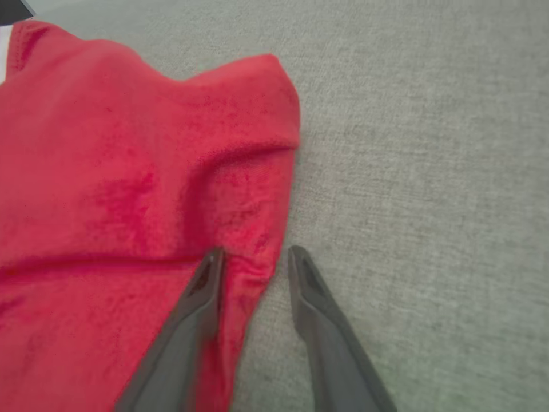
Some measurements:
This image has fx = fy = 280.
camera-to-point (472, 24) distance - 5.3in
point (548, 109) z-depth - 4.1in
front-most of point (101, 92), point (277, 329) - point (277, 329)
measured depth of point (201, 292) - 3.2in
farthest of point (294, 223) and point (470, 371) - point (294, 223)
